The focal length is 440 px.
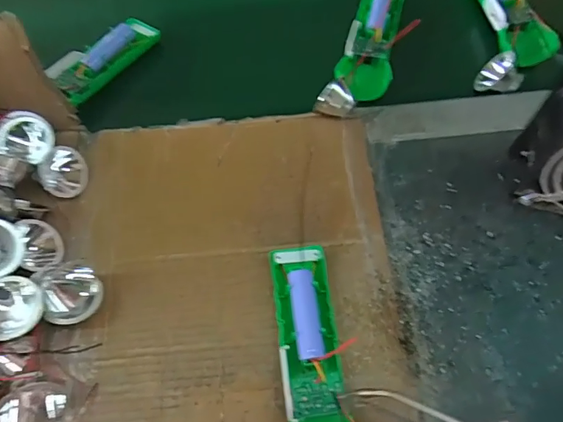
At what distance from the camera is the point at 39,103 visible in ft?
1.23

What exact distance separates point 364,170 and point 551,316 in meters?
0.19

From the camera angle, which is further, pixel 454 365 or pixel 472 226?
pixel 472 226

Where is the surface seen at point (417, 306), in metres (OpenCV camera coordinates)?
(0.108, 0.076, 0.348)

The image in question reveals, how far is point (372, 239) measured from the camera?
0.37 meters

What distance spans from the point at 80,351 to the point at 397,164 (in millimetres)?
307

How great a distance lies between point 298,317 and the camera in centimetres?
31.8

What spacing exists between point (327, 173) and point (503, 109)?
0.17m

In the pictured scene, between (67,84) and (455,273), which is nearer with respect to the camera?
(455,273)

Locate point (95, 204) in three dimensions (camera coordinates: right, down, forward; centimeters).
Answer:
(-16.5, -0.6, 38.6)

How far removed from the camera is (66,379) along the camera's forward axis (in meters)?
0.32

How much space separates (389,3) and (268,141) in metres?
0.19

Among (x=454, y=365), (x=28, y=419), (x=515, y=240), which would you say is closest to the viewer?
(x=28, y=419)

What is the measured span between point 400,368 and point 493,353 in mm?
72

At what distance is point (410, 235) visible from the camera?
37.0 centimetres

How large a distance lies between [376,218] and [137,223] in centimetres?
21.2

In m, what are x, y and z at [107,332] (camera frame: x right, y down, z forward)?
(-0.139, 0.097, 0.347)

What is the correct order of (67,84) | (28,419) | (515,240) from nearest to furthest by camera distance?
1. (28,419)
2. (515,240)
3. (67,84)

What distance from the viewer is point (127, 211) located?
15.47 inches

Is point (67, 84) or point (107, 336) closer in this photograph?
point (107, 336)

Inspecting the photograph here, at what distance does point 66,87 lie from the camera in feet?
1.39

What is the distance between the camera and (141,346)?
34.6 cm

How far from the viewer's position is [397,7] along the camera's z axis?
45.2 centimetres
